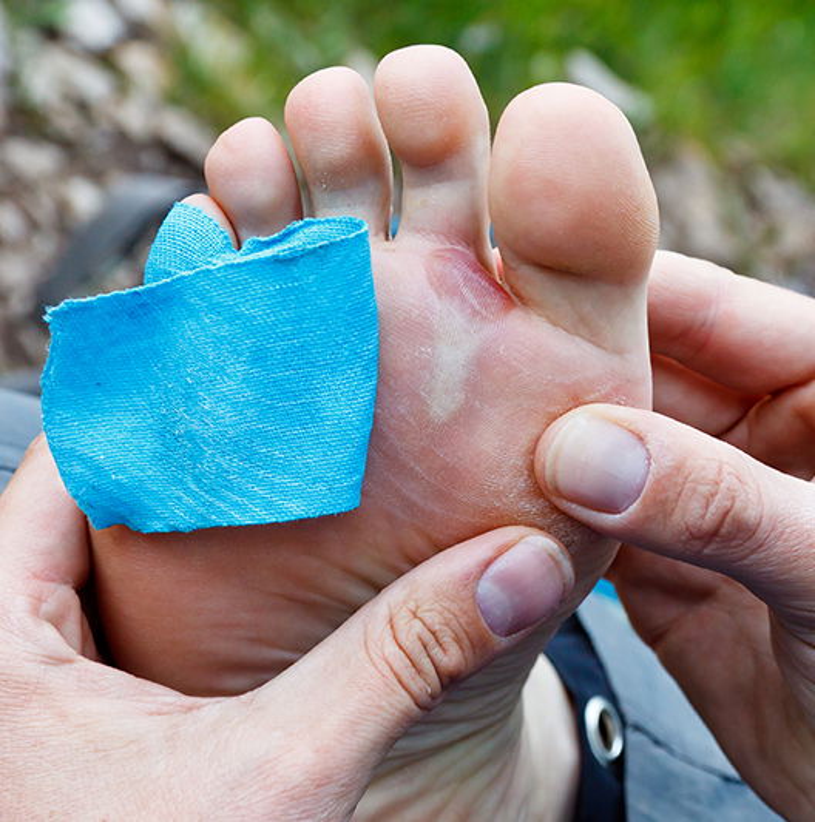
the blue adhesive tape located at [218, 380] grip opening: 6 cm
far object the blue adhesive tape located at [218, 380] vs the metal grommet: the metal grommet
